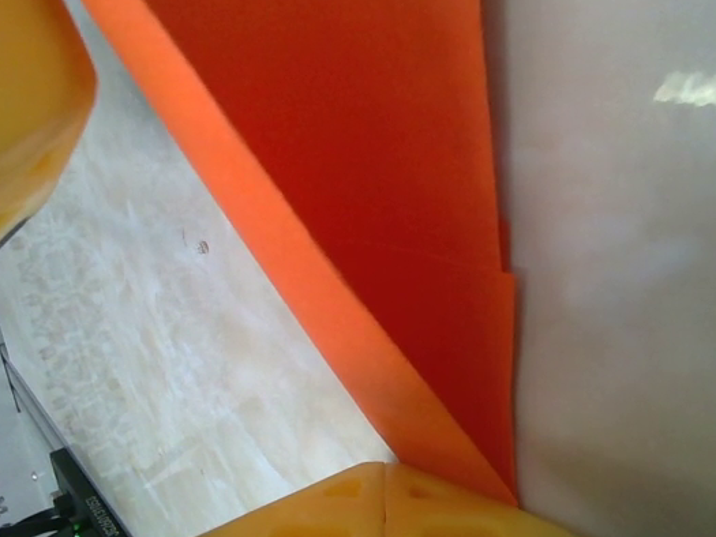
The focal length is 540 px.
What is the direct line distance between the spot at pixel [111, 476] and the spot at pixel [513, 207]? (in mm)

288 mm.

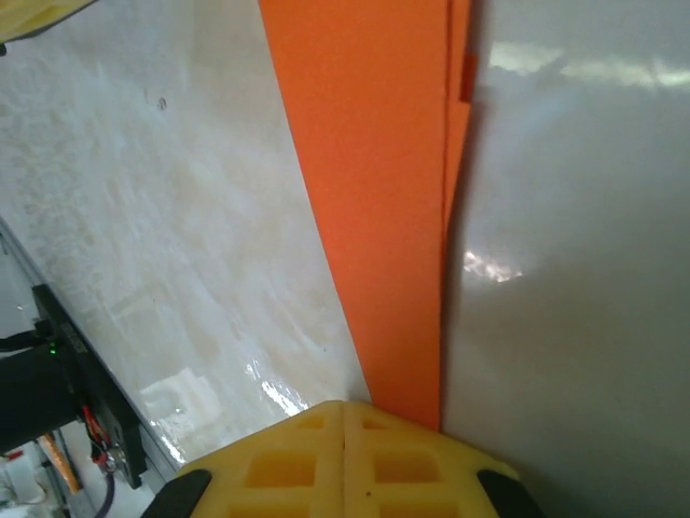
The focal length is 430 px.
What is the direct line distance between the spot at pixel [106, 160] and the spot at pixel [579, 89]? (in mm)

164 mm.

